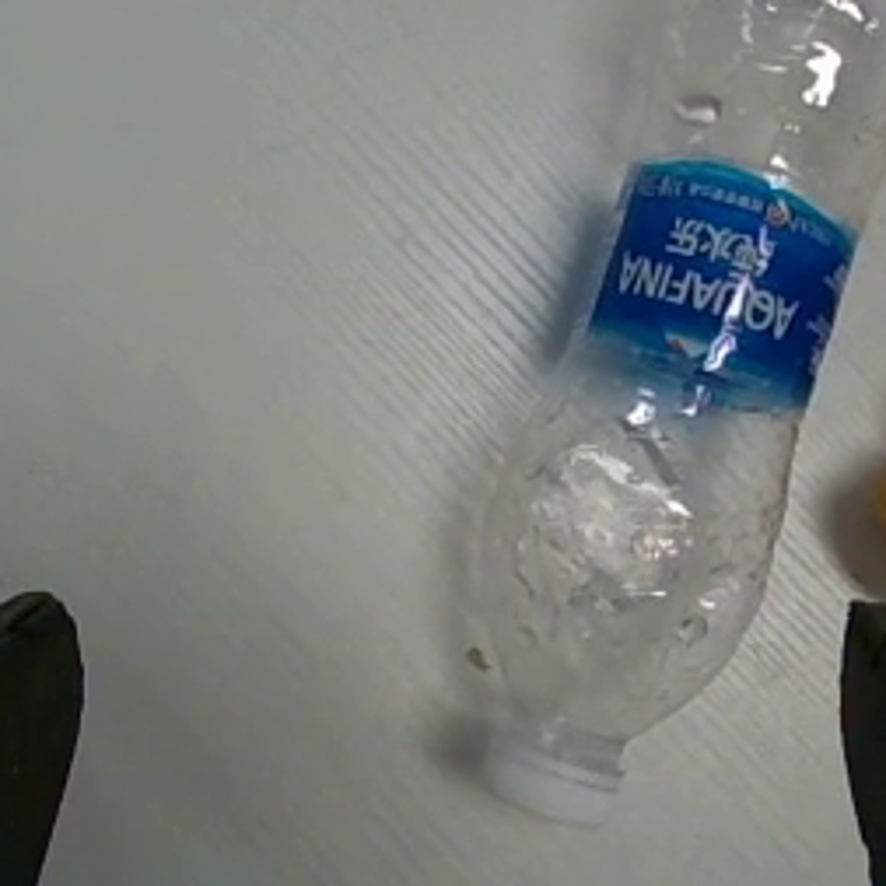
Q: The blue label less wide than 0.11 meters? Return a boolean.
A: true
